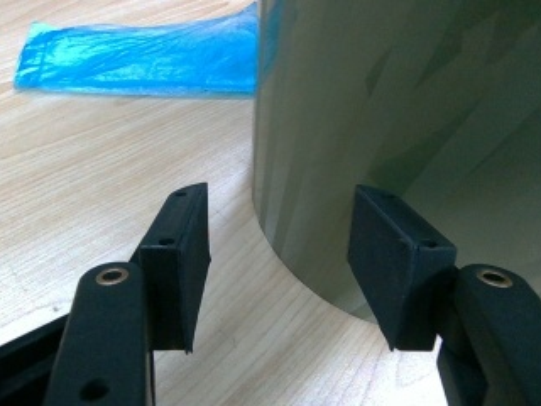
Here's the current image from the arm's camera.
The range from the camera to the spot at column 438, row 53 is 80 millimeters.
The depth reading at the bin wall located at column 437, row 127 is 93 millimeters.
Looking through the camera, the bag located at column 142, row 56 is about 257 millimeters away.
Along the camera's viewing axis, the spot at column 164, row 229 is 82 millimeters out.
